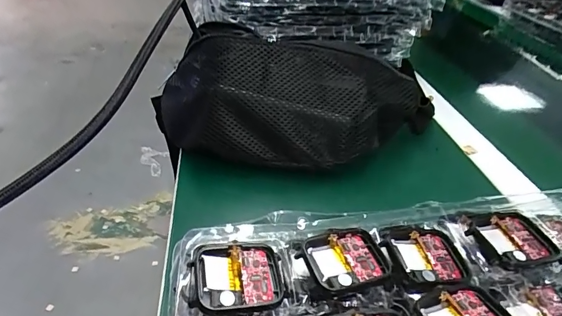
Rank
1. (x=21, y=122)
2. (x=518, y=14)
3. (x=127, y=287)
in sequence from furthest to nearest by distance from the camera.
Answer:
(x=21, y=122)
(x=127, y=287)
(x=518, y=14)

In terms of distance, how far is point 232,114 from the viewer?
1.082 ft

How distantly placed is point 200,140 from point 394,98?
186mm

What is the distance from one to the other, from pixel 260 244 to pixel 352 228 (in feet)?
0.181

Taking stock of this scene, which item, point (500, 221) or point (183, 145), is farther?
point (183, 145)

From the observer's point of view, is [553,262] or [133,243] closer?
[553,262]

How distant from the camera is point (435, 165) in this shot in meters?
0.388

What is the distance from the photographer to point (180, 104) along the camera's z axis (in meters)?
0.373

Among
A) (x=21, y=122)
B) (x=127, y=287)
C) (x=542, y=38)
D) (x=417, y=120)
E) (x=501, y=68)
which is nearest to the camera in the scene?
(x=417, y=120)

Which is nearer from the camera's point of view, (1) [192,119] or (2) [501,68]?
(1) [192,119]

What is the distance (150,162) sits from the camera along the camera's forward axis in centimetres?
144.0

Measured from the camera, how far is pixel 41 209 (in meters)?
1.193

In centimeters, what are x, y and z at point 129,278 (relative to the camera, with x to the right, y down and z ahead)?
(-42.2, 33.7, 106.3)

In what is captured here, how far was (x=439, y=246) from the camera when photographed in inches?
8.99

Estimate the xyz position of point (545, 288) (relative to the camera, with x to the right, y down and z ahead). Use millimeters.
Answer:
(150, 74, 215)

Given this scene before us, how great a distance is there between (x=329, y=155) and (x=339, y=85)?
6.5 cm

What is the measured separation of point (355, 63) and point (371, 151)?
0.271 feet

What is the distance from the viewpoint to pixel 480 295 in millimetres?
196

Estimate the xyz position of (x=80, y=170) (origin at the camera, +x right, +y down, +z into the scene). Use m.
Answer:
(-0.717, 0.046, 1.361)

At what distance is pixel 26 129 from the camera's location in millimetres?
1712

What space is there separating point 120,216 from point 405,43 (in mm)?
1029

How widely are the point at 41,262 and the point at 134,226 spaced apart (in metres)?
0.258

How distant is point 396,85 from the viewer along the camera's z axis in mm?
373
